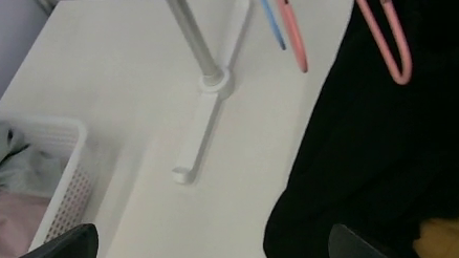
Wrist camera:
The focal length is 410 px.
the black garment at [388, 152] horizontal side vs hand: right
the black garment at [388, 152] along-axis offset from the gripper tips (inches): 7.5
